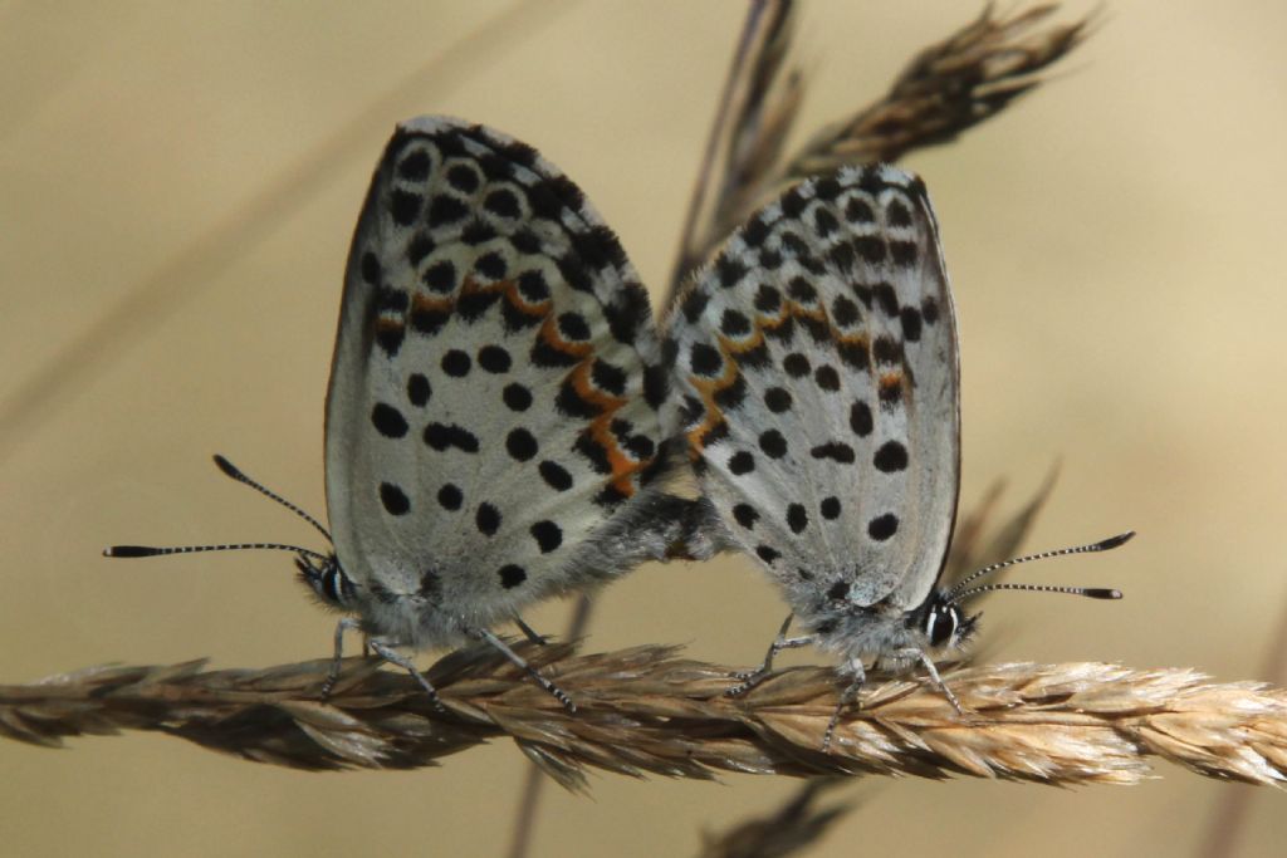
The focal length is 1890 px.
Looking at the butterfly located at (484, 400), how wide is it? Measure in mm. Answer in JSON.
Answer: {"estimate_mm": 18}
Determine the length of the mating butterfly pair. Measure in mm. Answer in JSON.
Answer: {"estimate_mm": 32}
